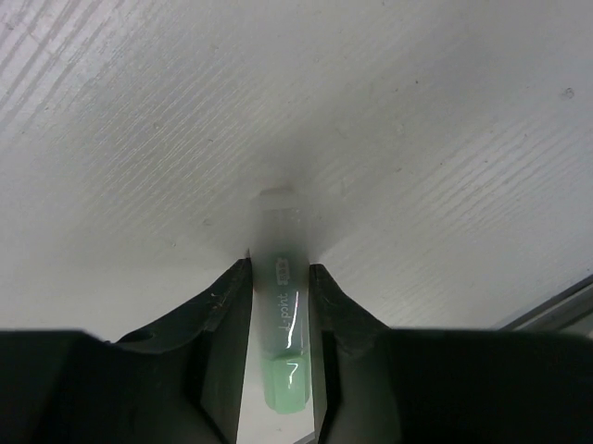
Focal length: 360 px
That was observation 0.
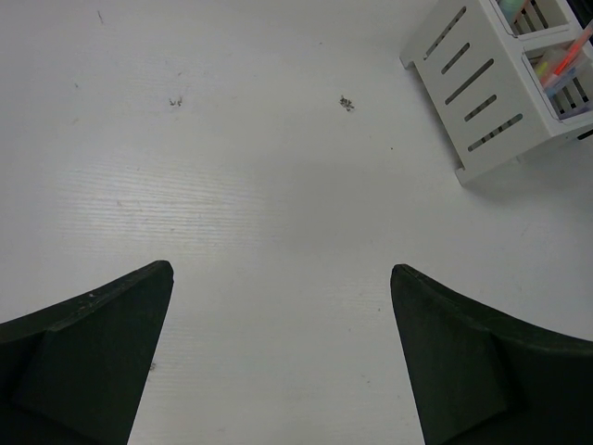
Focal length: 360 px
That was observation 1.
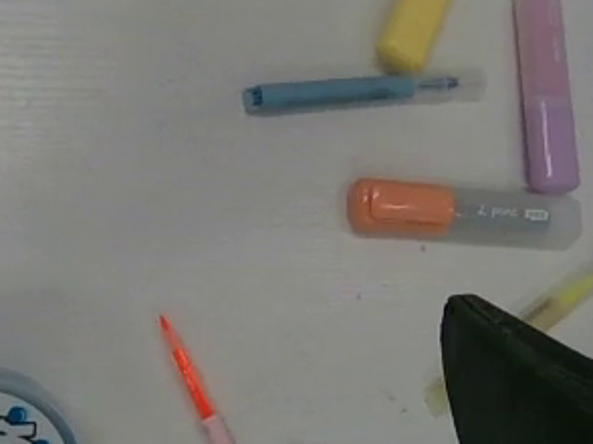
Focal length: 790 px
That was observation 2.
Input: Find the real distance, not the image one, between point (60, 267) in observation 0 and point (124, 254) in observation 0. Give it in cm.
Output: 2.6 cm
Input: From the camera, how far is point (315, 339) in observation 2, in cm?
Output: 34.3 cm
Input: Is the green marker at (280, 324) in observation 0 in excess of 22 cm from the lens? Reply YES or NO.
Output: NO
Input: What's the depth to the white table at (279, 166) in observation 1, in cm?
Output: 40.1 cm
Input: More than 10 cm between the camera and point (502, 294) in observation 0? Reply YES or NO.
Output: YES
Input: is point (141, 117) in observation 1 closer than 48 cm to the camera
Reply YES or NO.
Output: YES
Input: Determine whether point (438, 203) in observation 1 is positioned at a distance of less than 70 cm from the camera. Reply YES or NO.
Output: YES
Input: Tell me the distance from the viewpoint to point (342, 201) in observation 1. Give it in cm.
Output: 40.6 cm
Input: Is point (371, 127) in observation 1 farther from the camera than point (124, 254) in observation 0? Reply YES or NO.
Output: YES
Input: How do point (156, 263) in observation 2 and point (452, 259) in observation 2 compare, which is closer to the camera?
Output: Point (156, 263) in observation 2
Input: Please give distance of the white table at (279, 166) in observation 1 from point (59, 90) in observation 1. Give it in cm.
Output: 24.4 cm
